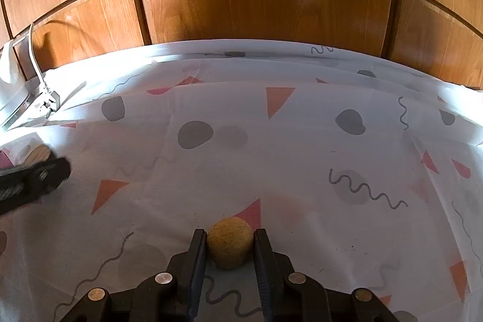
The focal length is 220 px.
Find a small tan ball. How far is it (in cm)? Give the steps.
Location: (229, 241)
Opposite edges: (210, 257), (250, 226)
Apparent size = sqrt((250 - 210)**2 + (257 - 226)**2) = 51 px
Actual size ~ 2.6 cm
Depth = focal length * actual size / apparent size = 220 * 2.6 / 51 = 11.2 cm
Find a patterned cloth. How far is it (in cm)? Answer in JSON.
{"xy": [376, 172], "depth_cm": 14.7}
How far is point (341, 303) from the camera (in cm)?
6.3
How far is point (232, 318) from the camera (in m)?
0.094
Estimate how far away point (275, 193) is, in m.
0.142
